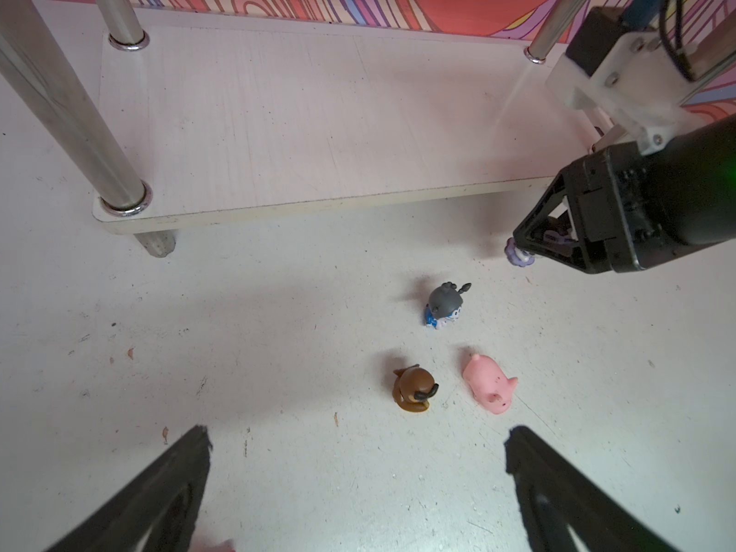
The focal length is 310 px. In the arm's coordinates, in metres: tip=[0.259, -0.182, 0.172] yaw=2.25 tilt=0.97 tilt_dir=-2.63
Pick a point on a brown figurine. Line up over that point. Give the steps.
Brown figurine: at (415, 386)
Where the gripper would land: (307, 444)
Error right in the image: about 0.072 m
Error up in the image: about 0.035 m
Image right, in the arm's axes = (cos(yaw), sin(yaw)) = (cos(2.25), sin(2.25)) = (-0.628, 0.778)
Image up, in the arm's axes = (-sin(yaw), cos(yaw)) = (-0.778, -0.628)
Move = error right * image right + error up * image up = 0.072 * (-0.628, 0.778) + 0.035 * (-0.778, -0.628) = (-0.072, 0.034) m
Goal = tip + move = (0.259, -0.182) + (-0.072, 0.034) = (0.187, -0.148) m
Distance to move = sqrt((-0.072)^2 + 0.034^2) = 0.080 m
Lined up before the move (within 0.02 m)? 0.080 >= 0.02, so no
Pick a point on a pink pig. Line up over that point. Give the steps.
Pink pig: at (485, 378)
Where the gripper would land: (307, 444)
Error right in the image: about 0.142 m
Error up in the image: about 0.046 m
Image right, in the arm's axes = (cos(yaw), sin(yaw)) = (cos(2.25), sin(2.25)) = (-0.628, 0.778)
Image up, in the arm's axes = (-sin(yaw), cos(yaw)) = (-0.778, -0.628)
Move = error right * image right + error up * image up = 0.142 * (-0.628, 0.778) + 0.046 * (-0.778, -0.628) = (-0.125, 0.082) m
Goal = tip + move = (0.259, -0.182) + (-0.125, 0.082) = (0.134, -0.100) m
Distance to move = sqrt((-0.125)^2 + 0.082^2) = 0.149 m
Lined up before the move (within 0.02 m)? 0.149 >= 0.02, so no
